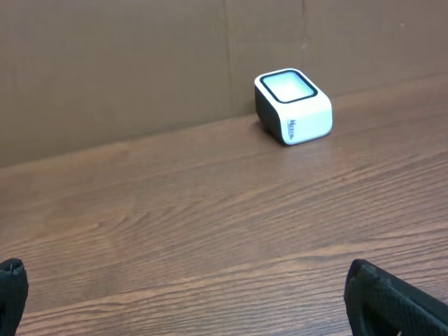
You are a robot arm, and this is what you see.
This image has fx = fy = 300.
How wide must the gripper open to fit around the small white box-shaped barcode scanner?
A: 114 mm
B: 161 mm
A
